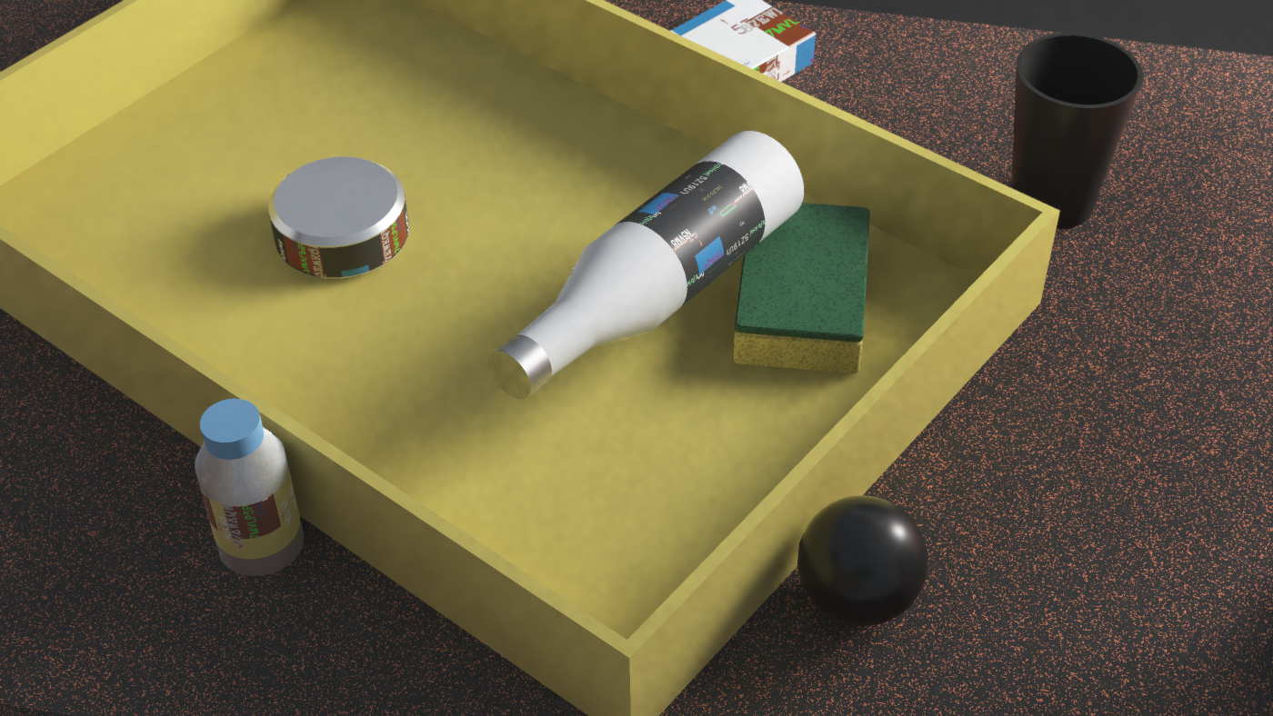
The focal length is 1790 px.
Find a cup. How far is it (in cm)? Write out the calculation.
Location: (1068, 134)
Edge pixels: (1015, 109), (1116, 147)
Span in the image = √((1116 − 1015)² + (147 − 109)²) = 108 px
Real span ≈ 6.6 cm
Depth = focal length × real span / span in the image = 1790 × 6.6 / 108 = 109.4 cm
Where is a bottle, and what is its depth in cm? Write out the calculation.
Location: (247, 490)
Edge pixels: (203, 497), (290, 476)
Span in the image = √((290 − 203)² + (497 − 476)²) = 89 px
Real span ≈ 4.5 cm
Depth = focal length × real span / span in the image = 1790 × 4.5 / 89 = 90.5 cm
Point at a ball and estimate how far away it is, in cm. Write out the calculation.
Location: (862, 560)
Edge pixels: (797, 560), (927, 560)
Span in the image = 927 − 797 = 130 px
Real span ≈ 6.5 cm
Depth = focal length × real span / span in the image = 1790 × 6.5 / 130 = 89.5 cm
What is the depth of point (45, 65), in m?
1.166
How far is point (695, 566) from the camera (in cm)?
95.6
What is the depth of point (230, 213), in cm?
115.9
